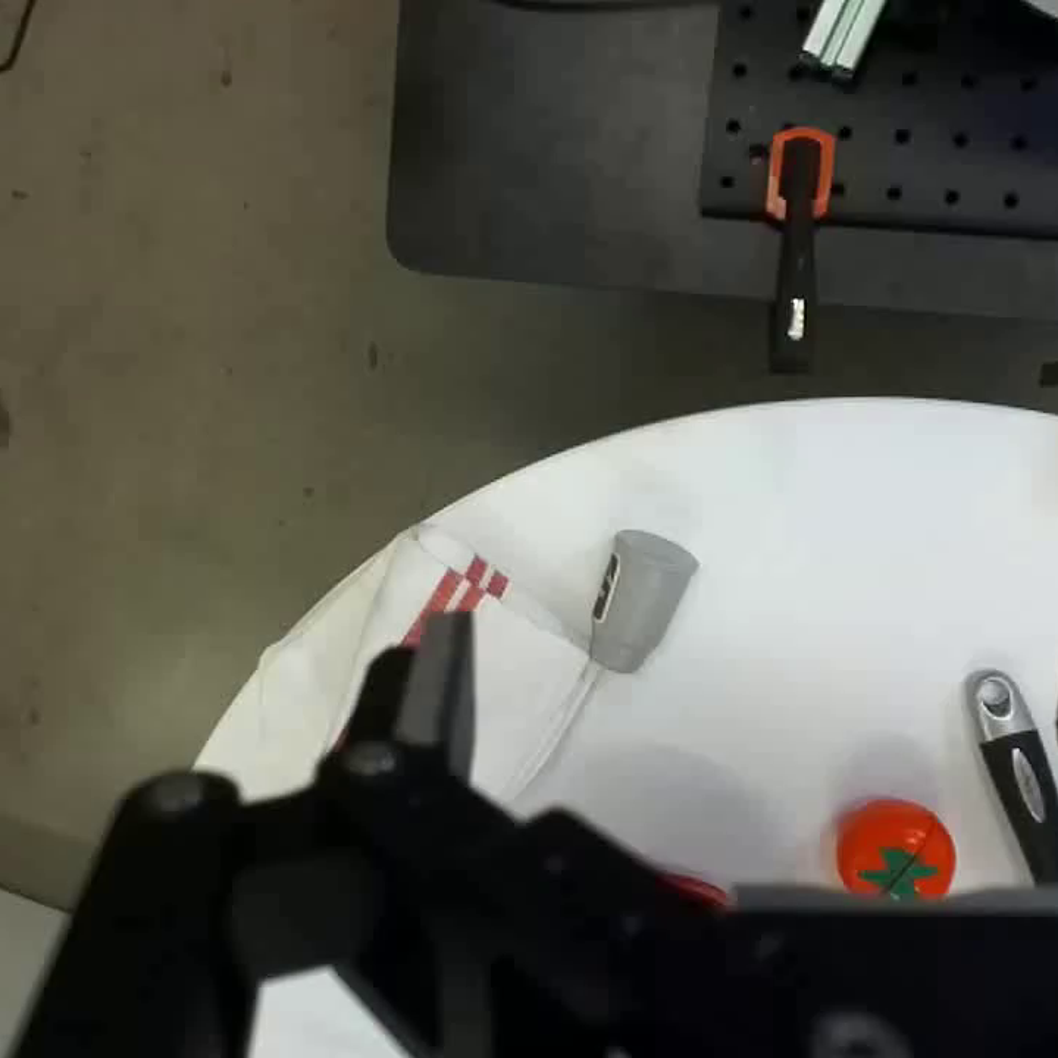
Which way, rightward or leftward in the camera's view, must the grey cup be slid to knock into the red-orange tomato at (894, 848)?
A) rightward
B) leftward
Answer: A)
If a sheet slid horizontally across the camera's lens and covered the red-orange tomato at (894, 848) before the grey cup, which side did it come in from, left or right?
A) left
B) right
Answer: B)
